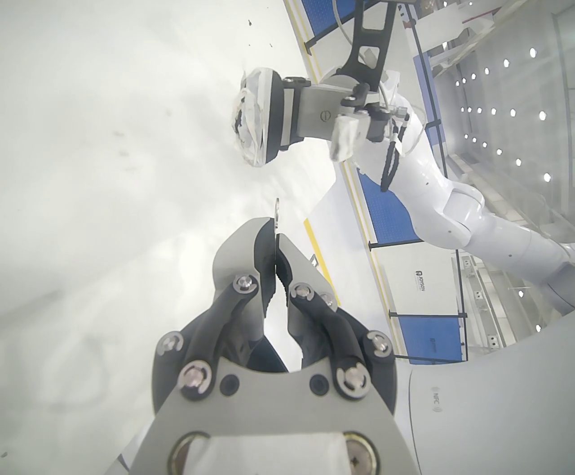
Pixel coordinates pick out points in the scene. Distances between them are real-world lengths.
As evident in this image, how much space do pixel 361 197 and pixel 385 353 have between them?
3.408m

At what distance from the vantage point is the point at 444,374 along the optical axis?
1.109 feet

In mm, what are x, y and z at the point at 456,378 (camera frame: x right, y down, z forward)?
(283, 226, 322)

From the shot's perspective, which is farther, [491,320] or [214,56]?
[491,320]

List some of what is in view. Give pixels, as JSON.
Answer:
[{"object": "key", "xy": [278, 214]}]

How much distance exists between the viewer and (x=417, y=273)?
3238mm

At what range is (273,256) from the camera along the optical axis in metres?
0.119

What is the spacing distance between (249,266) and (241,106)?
9.7cm

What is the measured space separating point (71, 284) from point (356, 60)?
307mm

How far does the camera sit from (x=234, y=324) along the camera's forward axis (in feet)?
0.254

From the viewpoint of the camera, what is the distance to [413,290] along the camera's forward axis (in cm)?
337.5

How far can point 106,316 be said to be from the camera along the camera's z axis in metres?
0.159

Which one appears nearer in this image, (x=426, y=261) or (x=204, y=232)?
(x=204, y=232)

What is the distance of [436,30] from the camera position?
331.3 centimetres

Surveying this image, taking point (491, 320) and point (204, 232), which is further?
point (491, 320)

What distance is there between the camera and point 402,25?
6.699 feet

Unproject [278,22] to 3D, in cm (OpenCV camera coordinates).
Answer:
(-0.2, -53.0, 50.3)

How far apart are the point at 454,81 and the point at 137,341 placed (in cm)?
684.8
